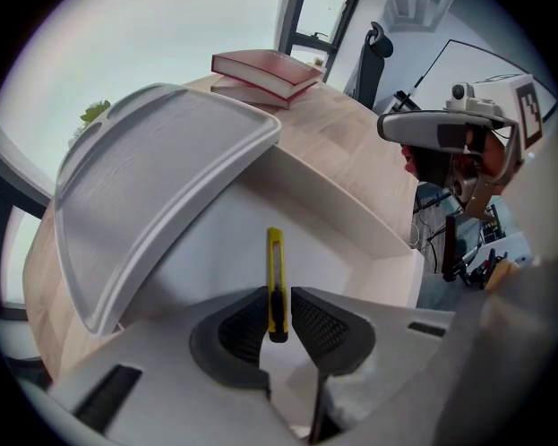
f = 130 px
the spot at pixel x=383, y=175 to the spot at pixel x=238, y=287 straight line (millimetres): 304
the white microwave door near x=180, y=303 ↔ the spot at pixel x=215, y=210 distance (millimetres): not found
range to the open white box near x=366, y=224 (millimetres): 107
